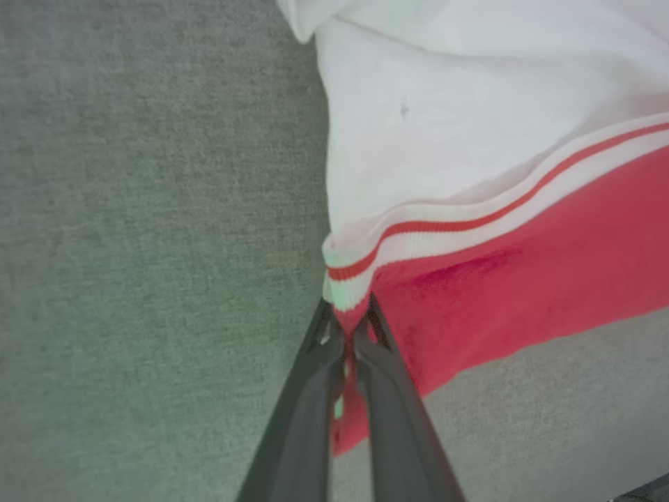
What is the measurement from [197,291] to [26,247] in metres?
0.054

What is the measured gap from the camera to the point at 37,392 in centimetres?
12.1

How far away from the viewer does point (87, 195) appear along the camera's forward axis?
4.29 inches

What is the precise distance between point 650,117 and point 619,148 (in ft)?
0.062

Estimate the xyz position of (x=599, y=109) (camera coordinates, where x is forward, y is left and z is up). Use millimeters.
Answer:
(120, -99, 53)

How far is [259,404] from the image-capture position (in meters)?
0.135

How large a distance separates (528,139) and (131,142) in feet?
0.436

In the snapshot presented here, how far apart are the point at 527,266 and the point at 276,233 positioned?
9.9 cm

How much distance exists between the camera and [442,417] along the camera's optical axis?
151mm

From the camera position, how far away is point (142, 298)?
11.9 cm

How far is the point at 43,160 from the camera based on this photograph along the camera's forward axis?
0.106m

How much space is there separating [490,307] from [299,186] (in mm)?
87

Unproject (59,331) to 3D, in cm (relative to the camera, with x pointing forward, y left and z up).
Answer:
(11.7, 9.2, -2.7)

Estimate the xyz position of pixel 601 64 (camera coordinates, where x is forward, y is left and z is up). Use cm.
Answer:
(11.4, -9.6, 6.7)

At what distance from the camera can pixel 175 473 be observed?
138mm

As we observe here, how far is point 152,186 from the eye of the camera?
0.111m

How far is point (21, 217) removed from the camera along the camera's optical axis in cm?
10.8

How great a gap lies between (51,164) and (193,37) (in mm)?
58
